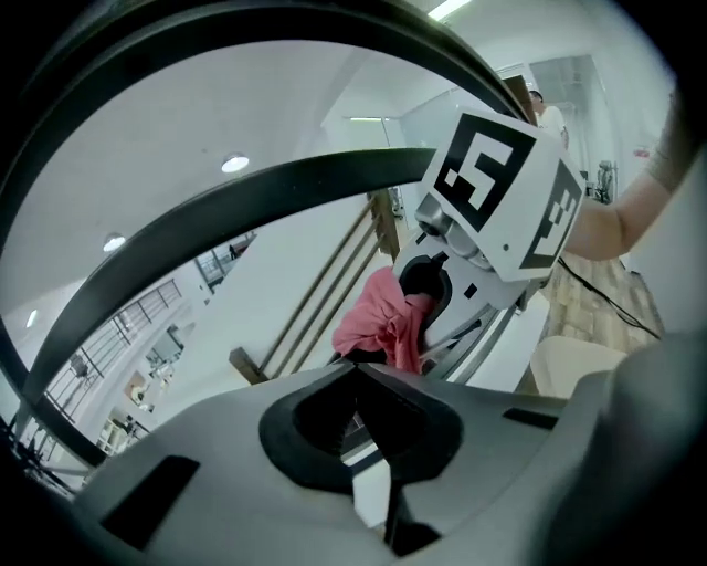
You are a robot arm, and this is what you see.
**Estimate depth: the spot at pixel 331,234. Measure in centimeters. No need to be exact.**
169 centimeters

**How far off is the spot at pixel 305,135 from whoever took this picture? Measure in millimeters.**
2397 millimeters

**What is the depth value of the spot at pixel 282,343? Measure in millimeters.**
1702 millimeters

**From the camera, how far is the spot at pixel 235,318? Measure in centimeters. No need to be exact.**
145 centimeters

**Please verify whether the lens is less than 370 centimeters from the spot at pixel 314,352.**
yes

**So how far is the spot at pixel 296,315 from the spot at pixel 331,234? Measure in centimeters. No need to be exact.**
93 centimeters

